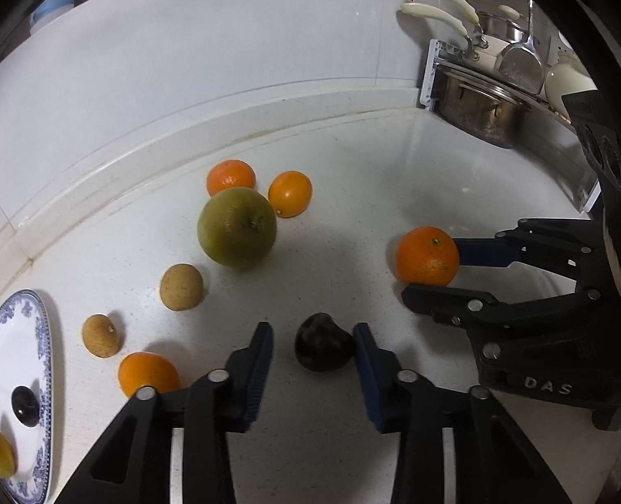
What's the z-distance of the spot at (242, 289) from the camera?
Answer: 148 mm
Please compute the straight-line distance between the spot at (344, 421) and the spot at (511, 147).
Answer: 558 mm
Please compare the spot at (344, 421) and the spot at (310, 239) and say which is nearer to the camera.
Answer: the spot at (344, 421)
